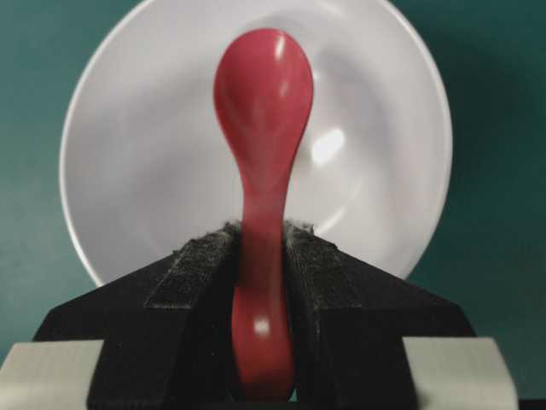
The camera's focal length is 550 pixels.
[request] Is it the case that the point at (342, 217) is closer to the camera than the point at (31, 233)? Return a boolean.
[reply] True
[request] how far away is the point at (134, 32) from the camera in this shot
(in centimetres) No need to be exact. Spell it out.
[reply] Twenty-two centimetres.
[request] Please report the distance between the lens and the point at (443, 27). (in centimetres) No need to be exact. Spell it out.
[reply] Twenty-five centimetres.
